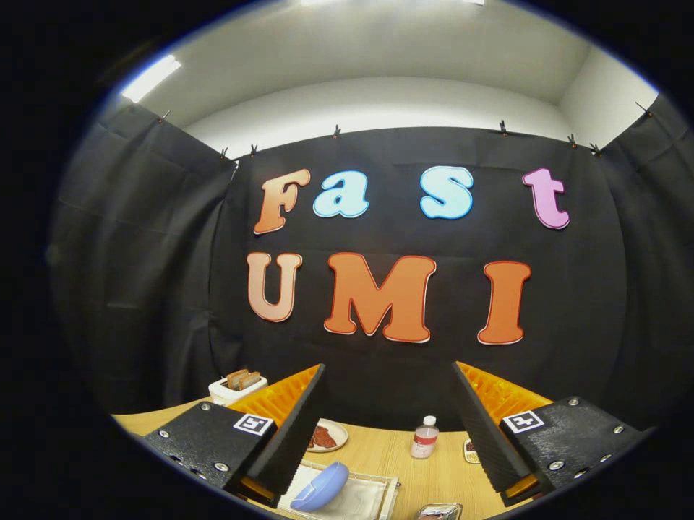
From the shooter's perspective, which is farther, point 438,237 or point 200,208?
point 200,208

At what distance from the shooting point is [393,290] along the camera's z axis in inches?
26.16

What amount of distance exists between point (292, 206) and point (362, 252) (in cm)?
36.4

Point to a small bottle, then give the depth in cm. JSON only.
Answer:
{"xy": [425, 438], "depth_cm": 35.7}

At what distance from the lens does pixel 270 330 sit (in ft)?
2.630

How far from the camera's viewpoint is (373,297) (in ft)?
2.237

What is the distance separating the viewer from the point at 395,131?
785 millimetres

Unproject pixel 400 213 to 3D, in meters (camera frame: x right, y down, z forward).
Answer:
(0.162, -0.167, 0.705)

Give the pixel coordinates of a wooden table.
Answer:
(382, 451)

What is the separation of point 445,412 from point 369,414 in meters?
0.247

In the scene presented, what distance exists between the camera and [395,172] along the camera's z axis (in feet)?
2.436

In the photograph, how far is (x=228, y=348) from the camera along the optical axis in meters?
0.878

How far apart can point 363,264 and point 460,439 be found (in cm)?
70.4

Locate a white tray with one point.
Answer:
(367, 498)

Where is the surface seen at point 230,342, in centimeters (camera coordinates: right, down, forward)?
(-51.8, 39.2, 87.9)

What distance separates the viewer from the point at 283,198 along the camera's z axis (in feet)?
2.954

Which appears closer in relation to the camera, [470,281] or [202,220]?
[470,281]

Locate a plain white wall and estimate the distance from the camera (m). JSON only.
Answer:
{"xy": [382, 101], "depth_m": 0.895}

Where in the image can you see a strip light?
(150, 78)

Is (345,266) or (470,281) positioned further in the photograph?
(345,266)

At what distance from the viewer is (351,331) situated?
688 mm

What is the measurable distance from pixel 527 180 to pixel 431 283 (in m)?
0.520
